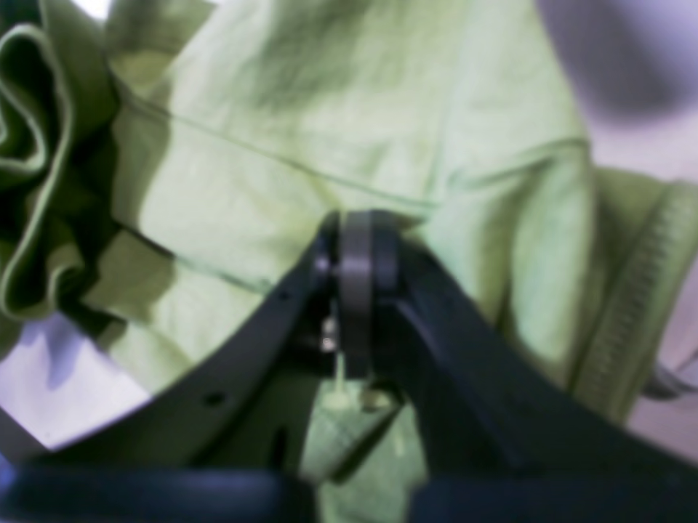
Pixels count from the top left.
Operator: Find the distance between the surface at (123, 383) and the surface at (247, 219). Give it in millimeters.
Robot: approx. 90 mm
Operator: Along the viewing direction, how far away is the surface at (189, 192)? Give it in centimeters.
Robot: approx. 14.4 cm
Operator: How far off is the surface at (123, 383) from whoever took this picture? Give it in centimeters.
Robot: approx. 16.2 cm
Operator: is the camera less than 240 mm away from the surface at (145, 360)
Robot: yes
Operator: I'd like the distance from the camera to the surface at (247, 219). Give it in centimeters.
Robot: approx. 13.2 cm
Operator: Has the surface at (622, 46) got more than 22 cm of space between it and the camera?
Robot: no
